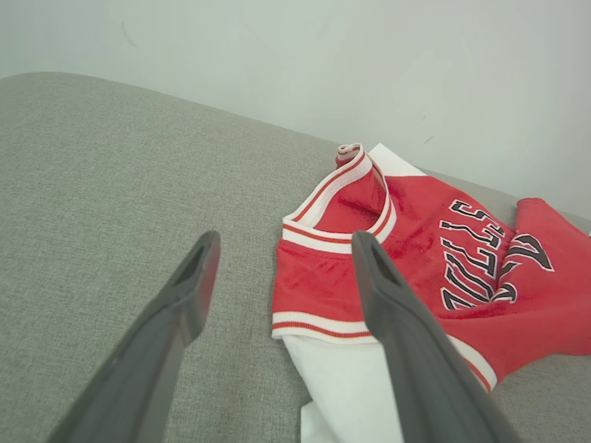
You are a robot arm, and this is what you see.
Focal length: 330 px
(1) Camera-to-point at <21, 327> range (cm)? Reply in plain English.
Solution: Looking through the camera, the point at <21, 327> is about 16.0 cm away.
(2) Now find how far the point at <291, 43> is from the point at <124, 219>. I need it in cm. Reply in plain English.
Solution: Measured point to point, the point at <124, 219> and the point at <291, 43> are 42.9 cm apart.
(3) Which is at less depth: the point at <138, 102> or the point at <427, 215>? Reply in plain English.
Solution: Of the point at <138, 102> and the point at <427, 215>, the lower depth value goes to the point at <427, 215>.
